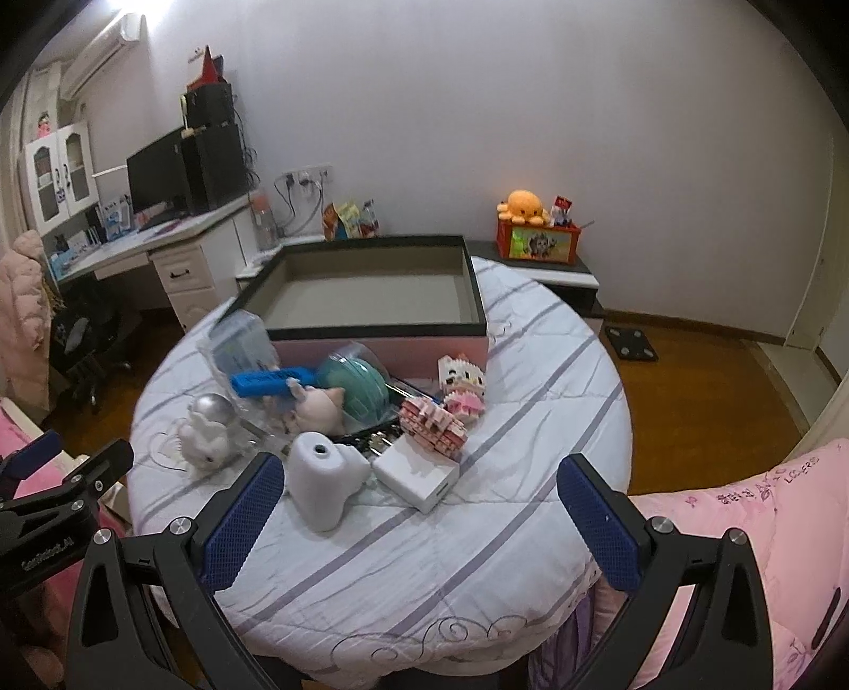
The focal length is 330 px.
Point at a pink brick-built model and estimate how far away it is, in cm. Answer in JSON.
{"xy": [431, 425], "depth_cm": 21.5}
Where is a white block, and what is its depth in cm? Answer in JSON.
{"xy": [419, 475], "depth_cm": 21.0}
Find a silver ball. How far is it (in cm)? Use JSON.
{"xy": [210, 406], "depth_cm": 23.3}
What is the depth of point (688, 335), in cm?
149.5
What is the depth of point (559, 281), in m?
1.099
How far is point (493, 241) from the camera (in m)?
1.388
